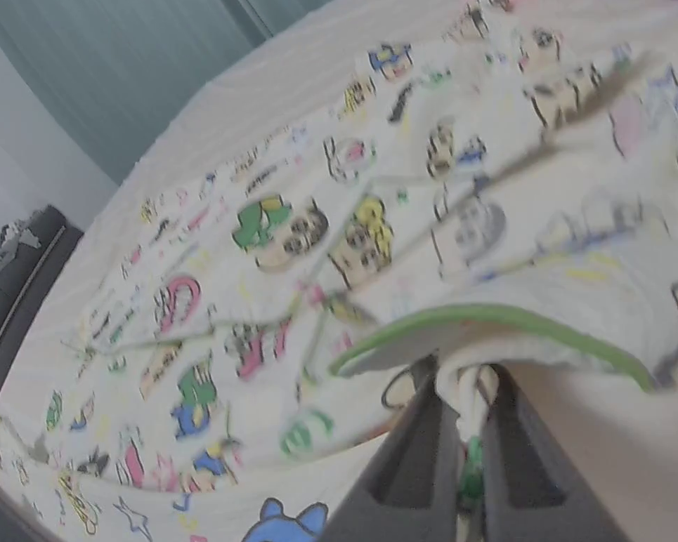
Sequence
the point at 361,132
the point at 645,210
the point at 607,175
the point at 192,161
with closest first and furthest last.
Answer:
the point at 645,210, the point at 607,175, the point at 361,132, the point at 192,161

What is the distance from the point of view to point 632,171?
4.02 inches

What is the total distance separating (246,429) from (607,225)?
0.589 ft

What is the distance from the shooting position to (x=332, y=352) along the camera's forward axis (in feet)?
0.530

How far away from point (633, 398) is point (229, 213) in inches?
13.12

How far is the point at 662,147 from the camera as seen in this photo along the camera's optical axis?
92 mm

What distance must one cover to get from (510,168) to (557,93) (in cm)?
4.4

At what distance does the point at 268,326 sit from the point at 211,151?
1.431 ft

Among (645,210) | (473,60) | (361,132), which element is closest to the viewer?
(645,210)

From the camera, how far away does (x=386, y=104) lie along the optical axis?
26.9 centimetres

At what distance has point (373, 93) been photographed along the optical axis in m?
0.289

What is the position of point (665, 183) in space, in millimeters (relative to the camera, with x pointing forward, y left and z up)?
(88, -110, 25)

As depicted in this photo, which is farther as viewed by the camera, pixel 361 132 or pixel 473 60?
pixel 361 132

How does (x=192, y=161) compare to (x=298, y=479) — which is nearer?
(x=298, y=479)

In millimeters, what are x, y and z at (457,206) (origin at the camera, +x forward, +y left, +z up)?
(167, -56, 30)

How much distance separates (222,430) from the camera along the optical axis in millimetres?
188

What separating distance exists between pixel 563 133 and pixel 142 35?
2.032 m

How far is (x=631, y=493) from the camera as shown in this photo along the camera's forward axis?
2.91 inches

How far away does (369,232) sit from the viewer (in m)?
0.193

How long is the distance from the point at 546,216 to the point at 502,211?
0.86 inches

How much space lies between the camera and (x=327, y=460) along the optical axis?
0.133m

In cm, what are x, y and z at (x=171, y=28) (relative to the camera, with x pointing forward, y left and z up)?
(147.0, 86.5, 104.9)

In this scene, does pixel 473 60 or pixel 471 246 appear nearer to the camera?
pixel 471 246
